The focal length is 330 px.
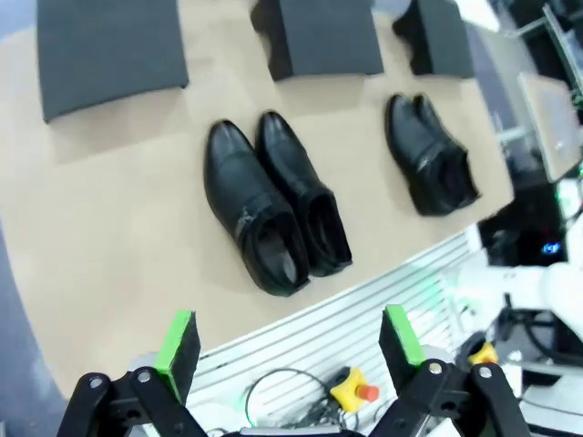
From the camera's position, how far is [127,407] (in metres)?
0.087

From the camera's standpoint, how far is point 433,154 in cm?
58.9

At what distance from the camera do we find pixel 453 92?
2.579 ft

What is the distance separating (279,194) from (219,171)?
93 millimetres

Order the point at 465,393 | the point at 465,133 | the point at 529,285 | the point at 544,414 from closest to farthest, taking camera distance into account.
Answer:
1. the point at 465,393
2. the point at 529,285
3. the point at 465,133
4. the point at 544,414

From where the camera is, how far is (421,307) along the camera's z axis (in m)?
0.824

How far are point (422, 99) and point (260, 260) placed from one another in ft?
1.713

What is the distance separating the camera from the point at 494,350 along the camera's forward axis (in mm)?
873

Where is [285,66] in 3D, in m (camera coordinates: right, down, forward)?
(-0.009, -0.261, 0.505)

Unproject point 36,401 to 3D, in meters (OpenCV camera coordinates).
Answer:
(-0.988, 0.694, 0.867)

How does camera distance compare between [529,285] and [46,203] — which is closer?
[46,203]

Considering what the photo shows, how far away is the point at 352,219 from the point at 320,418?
436mm

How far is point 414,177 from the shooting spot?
2.021ft

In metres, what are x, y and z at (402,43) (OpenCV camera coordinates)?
(0.282, -0.457, 0.717)

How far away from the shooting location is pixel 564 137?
60.72 inches

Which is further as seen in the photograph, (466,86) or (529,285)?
(466,86)

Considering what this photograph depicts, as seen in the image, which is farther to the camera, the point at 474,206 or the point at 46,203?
the point at 474,206

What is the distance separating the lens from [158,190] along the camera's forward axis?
1.461 ft

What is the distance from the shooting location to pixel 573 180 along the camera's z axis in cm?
137.8

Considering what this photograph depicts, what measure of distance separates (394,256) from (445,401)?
55.6 centimetres

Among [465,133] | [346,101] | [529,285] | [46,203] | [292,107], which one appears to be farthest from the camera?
[465,133]

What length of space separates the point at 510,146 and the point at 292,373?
2963 millimetres

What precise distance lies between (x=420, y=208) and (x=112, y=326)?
59.9 cm
